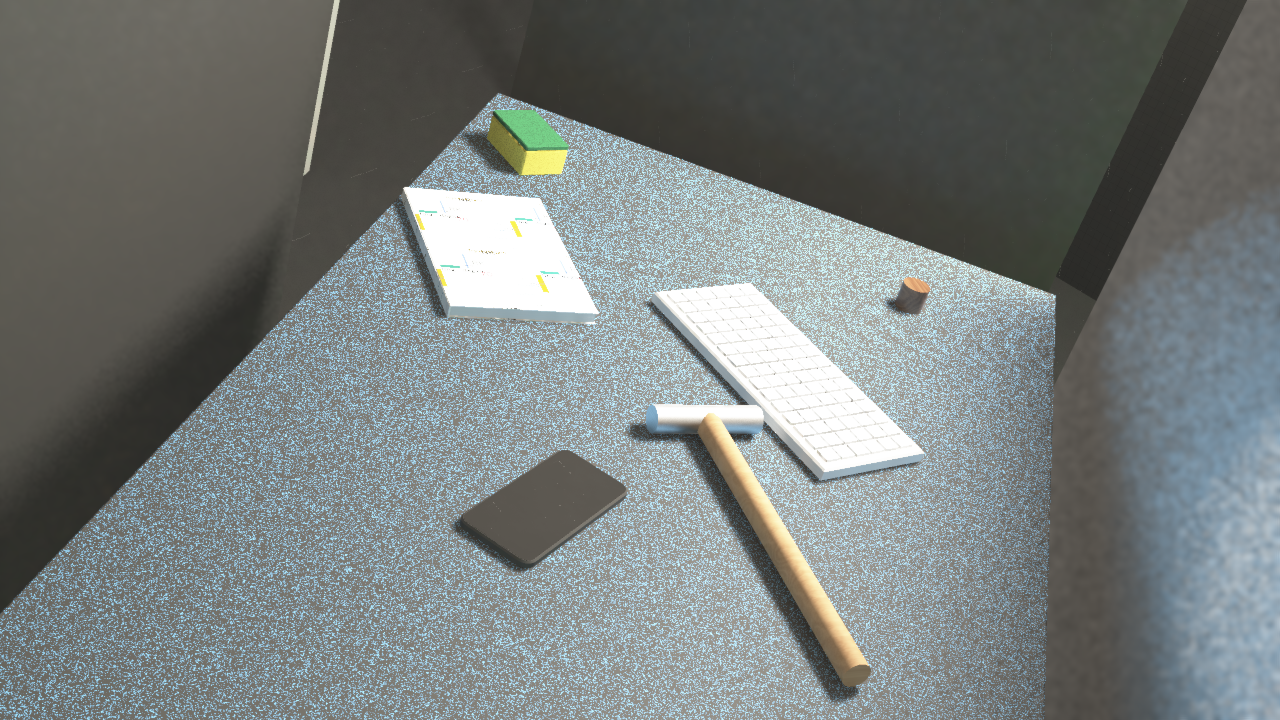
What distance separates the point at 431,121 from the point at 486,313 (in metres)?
2.51

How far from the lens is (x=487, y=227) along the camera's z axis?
5.468ft

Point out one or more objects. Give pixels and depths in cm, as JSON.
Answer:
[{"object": "hammer", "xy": [764, 521], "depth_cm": 135.5}, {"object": "keyboard", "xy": [787, 380], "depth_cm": 156.8}]

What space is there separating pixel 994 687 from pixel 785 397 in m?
0.37

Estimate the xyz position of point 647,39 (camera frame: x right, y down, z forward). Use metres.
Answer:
(0.010, -0.413, 2.041)

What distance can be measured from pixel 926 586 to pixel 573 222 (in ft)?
2.00

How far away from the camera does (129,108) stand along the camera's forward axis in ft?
5.04

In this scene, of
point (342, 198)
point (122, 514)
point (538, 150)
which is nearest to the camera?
point (122, 514)

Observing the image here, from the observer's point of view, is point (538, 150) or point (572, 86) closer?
point (538, 150)

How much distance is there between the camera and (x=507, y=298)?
155.9 centimetres

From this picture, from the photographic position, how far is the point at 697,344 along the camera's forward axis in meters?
1.60

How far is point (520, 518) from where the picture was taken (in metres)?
1.29

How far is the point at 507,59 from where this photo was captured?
14.487 feet

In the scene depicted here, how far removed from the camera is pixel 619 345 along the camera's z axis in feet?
5.15

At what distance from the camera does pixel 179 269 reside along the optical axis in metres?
1.82

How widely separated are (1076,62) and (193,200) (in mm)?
1058

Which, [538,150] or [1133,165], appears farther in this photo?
[1133,165]

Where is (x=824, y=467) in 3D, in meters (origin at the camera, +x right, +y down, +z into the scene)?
(0.170, 0.099, 1.463)
